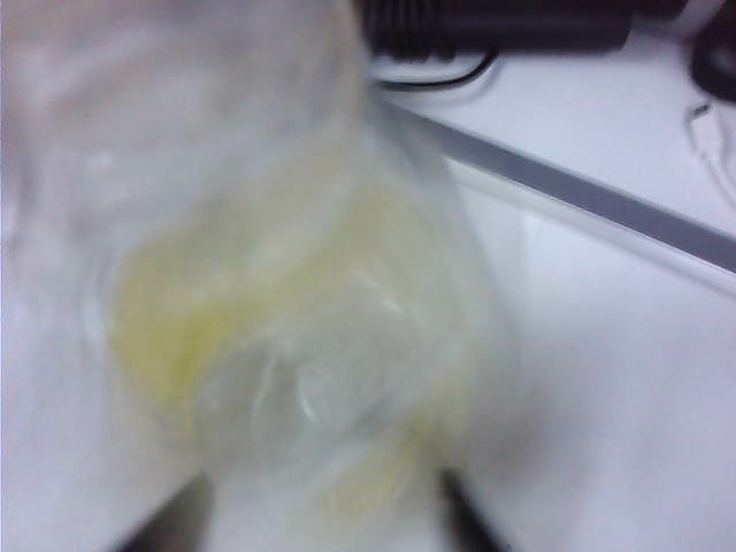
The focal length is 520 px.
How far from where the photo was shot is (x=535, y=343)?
0.622 ft

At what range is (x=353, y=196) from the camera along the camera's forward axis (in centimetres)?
22.3

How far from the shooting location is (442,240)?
0.211 metres

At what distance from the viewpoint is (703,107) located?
0.234 m

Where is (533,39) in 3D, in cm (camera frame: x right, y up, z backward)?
(7.3, 10.9, -24.3)

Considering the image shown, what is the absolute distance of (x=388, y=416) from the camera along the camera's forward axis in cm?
18.1

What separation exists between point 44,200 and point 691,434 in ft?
0.877

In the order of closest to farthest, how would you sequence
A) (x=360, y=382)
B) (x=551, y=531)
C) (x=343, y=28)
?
(x=551, y=531)
(x=360, y=382)
(x=343, y=28)

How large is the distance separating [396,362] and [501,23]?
0.162 metres

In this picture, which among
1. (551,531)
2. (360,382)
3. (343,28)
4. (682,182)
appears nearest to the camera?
(551,531)

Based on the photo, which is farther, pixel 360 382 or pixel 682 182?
pixel 682 182

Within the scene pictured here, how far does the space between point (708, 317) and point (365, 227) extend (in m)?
0.132

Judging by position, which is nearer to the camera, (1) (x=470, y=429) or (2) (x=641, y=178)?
(1) (x=470, y=429)

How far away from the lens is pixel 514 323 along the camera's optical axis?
0.193m

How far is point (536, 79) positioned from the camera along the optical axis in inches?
9.82

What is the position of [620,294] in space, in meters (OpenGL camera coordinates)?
(0.092, -0.008, -0.197)

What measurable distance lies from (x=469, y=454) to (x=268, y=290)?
0.095 meters

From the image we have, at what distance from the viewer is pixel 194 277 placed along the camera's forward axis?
0.209m

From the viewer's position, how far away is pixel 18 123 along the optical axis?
246mm

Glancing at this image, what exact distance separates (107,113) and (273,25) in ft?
0.293

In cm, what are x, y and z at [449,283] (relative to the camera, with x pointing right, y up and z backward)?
(2.9, -0.4, -20.3)

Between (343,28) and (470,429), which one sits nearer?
(470,429)

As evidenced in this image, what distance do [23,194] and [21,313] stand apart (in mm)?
57
